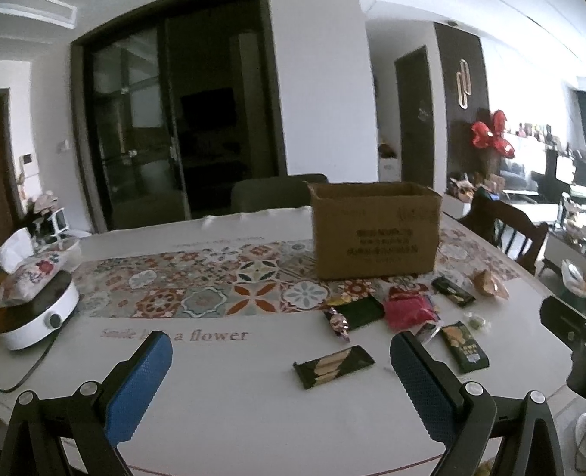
closer one (pixel (x=340, y=266), the green chip bag seen at (x=466, y=346)) - The green chip bag seen at (x=466, y=346).
foreground pick, the red pouch seen at (x=408, y=311) vs the open cardboard box seen at (x=374, y=227) - The red pouch.
Euclidean distance the open cardboard box seen at (x=374, y=227) to the red pouch seen at (x=408, y=311) - 15.3 cm.
deeper object, pixel (x=77, y=228) vs the dark biscuit pack seen at (x=332, y=365) - Pixel (x=77, y=228).
